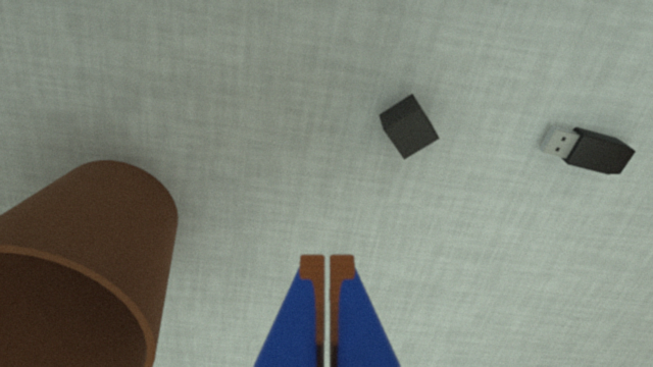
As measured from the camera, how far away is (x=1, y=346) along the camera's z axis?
0.18m

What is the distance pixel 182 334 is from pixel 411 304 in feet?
0.45

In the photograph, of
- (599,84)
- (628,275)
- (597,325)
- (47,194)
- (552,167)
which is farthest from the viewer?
(597,325)

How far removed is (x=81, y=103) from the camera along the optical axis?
0.20 metres

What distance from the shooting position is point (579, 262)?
251mm

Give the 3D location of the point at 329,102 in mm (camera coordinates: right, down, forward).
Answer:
(1, -36, 201)

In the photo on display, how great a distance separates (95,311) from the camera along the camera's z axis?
0.699ft

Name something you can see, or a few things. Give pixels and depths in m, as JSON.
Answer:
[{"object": "block", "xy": [408, 126], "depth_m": 0.189}, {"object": "plug", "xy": [588, 150], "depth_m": 0.204}, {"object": "cup", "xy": [96, 240], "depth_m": 0.158}]

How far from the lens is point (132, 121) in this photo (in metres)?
0.20

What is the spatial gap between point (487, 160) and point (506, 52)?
0.05m

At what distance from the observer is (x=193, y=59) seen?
0.627 ft

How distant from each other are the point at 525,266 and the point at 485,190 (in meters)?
0.06

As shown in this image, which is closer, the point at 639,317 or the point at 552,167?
the point at 552,167

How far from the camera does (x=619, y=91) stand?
201mm

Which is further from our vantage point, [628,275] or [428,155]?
[628,275]

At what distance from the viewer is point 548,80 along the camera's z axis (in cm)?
19.8

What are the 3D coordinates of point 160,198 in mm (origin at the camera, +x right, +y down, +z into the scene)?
(-76, 7, 211)

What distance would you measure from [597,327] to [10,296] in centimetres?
31.1
